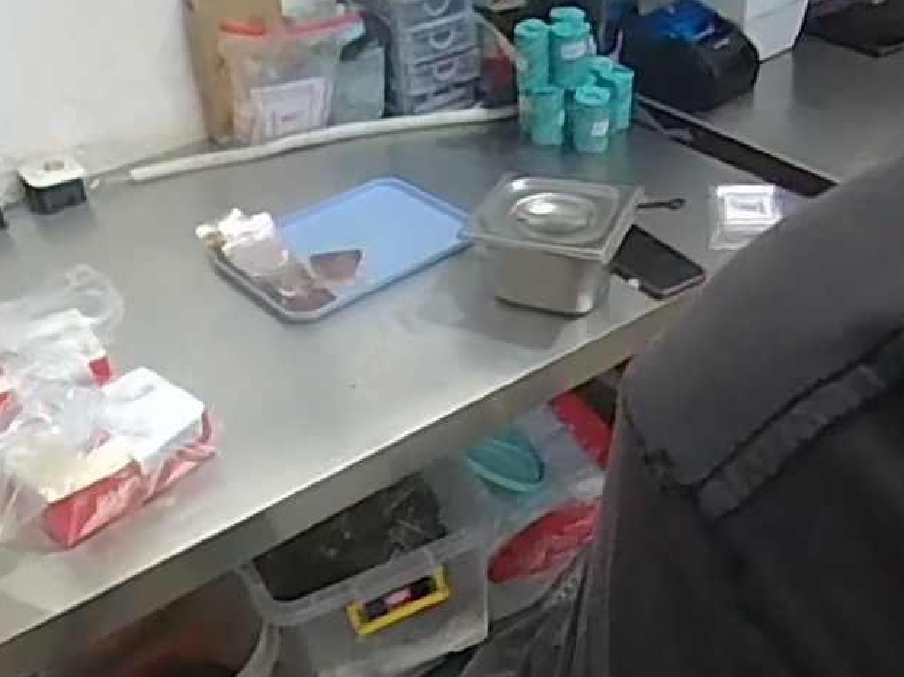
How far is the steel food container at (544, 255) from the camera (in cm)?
123.1
